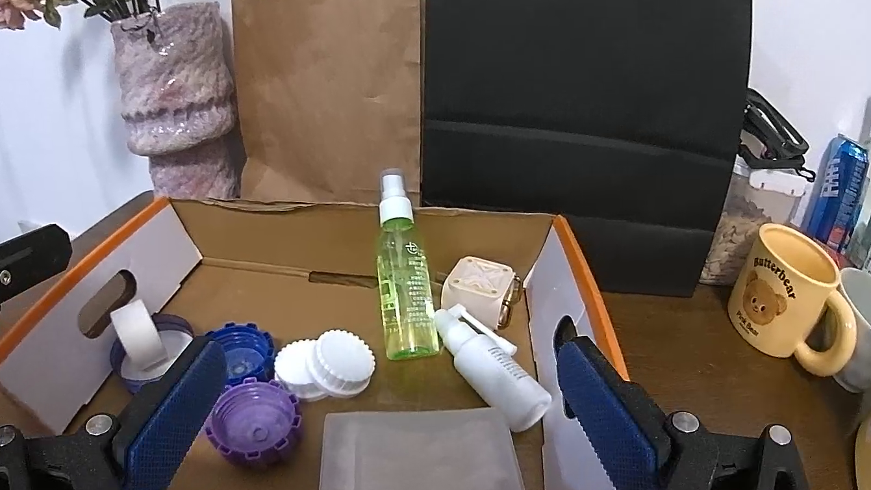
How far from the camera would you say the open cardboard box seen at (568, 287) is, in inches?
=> Looks like 8 inches.
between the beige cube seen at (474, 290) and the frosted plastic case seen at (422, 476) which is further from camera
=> The beige cube is the farther one.
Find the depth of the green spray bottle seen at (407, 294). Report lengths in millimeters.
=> Around 233 millimeters.
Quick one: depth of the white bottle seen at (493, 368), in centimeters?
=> 20 centimeters, roughly.
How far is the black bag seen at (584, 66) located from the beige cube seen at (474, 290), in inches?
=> I get 7 inches.
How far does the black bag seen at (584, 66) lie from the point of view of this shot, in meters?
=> Depth: 0.23 meters.
